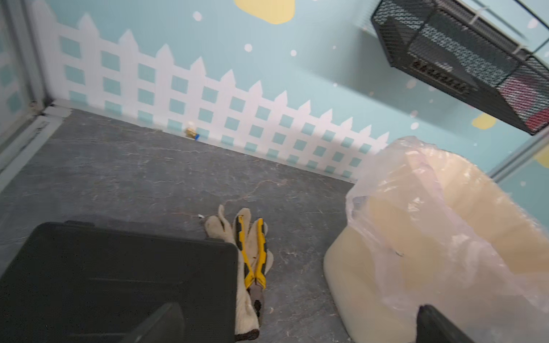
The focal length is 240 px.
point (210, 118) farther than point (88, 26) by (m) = 0.125
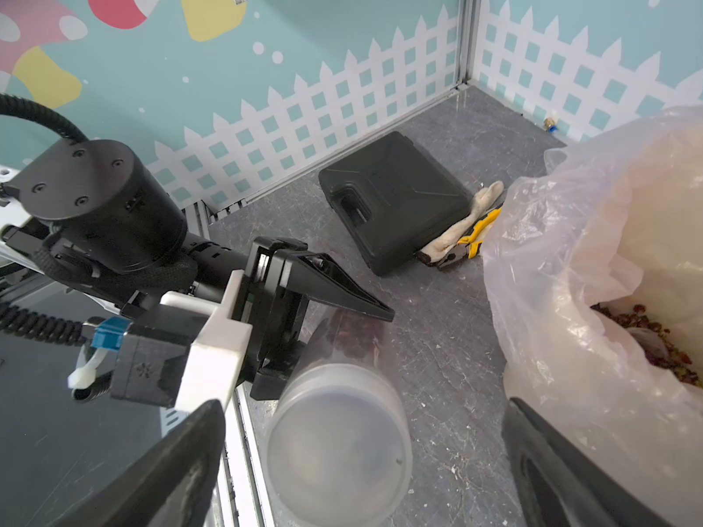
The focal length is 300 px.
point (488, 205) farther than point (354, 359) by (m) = 0.377
